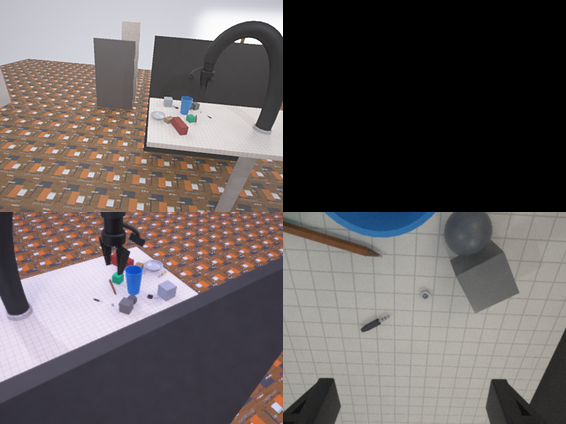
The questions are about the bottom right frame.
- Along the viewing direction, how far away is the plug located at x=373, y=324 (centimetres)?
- 25.6 cm.
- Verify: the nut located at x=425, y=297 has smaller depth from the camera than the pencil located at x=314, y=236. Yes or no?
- No.
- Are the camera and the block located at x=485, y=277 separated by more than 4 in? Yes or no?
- Yes.
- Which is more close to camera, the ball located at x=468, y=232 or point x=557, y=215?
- The ball located at x=468, y=232.
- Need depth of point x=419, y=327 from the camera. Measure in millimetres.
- 269 mm.
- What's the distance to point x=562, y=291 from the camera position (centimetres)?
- 25.1 cm.
